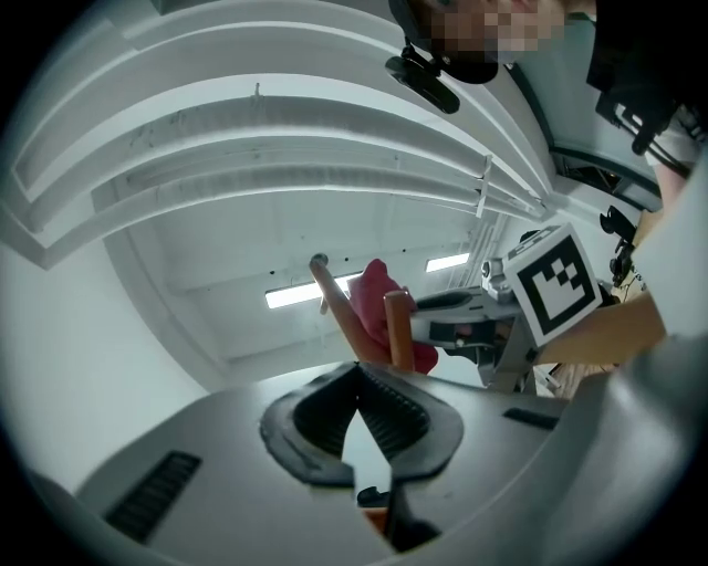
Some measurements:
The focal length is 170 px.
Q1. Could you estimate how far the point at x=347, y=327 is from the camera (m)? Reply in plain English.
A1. The point at x=347, y=327 has a depth from the camera of 0.20 m.

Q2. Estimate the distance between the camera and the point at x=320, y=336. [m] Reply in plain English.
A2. Along the camera's viewing axis, the point at x=320, y=336 is 2.76 m out.

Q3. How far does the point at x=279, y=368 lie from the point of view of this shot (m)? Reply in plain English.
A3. By my estimate, the point at x=279, y=368 is 2.32 m from the camera.

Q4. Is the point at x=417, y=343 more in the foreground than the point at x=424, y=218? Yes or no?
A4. Yes

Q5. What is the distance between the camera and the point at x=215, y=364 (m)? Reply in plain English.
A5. The camera sees the point at x=215, y=364 at a depth of 1.85 m.

